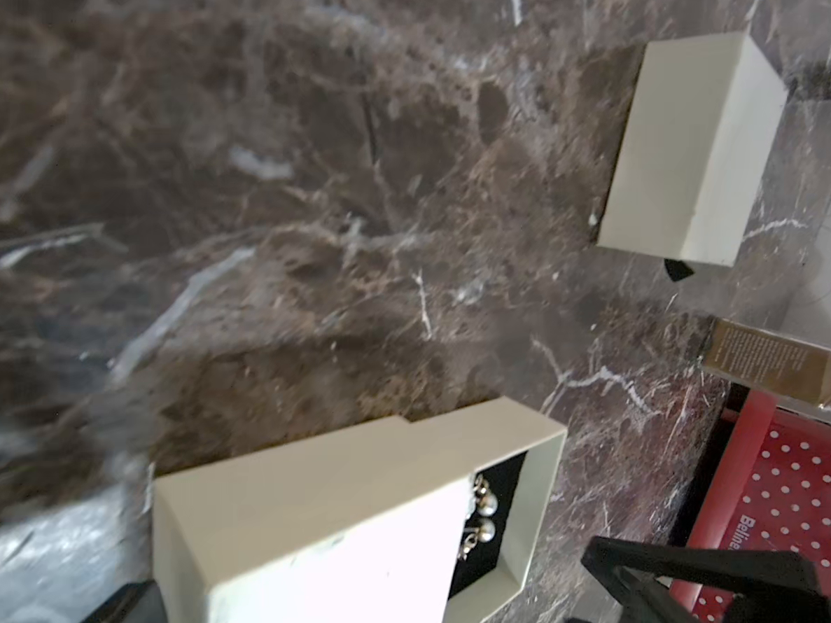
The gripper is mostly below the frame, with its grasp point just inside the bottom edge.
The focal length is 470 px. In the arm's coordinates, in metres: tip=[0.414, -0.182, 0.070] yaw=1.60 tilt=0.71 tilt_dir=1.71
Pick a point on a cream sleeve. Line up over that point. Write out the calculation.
Cream sleeve: pixel (304, 614)
Where the gripper would land: (339, 554)
Error right in the picture ~ -0.009 m
Error up in the picture ~ -0.011 m
Picture right, in the arm's axes = (cos(yaw), sin(yaw)) = (cos(1.60), sin(1.60)) = (-0.029, 1.000)
Picture up, in the arm's axes = (-sin(yaw), cos(yaw)) = (-1.000, -0.029)
Move = error right * picture right + error up * picture up = -0.009 * (-0.029, 1.000) + (-0.011) * (-1.000, -0.029) = (0.011, -0.009) m
New position = tip + move = (0.414, -0.182) + (0.011, -0.009) = (0.425, -0.191) m
Length of the move = sqrt(0.011**2 + (-0.009)**2) = 0.014 m
Already lined up (within 0.02 m)? 0.014 < 0.02, so yes
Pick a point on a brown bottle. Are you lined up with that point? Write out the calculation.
Brown bottle: pixel (791, 370)
Where the gripper would land: (339, 554)
Error right in the picture ~ 0.377 m
Error up in the picture ~ -0.068 m (as if seen from straight overhead; perspective puts the point's pixel above the landing spot)
Picture right, in the arm's axes = (cos(yaw), sin(yaw)) = (cos(1.60), sin(1.60)) = (-0.029, 1.000)
Picture up, in the arm's axes = (-sin(yaw), cos(yaw)) = (-1.000, -0.029)
Move = error right * picture right + error up * picture up = 0.377 * (-0.029, 1.000) + (-0.068) * (-1.000, -0.029) = (0.057, 0.379) m
New position = tip + move = (0.414, -0.182) + (0.057, 0.379) = (0.471, 0.197) m
Length of the move = sqrt(0.057**2 + 0.379**2) = 0.383 m
Lined up (within 0.02 m)? 0.383 >= 0.02, so no
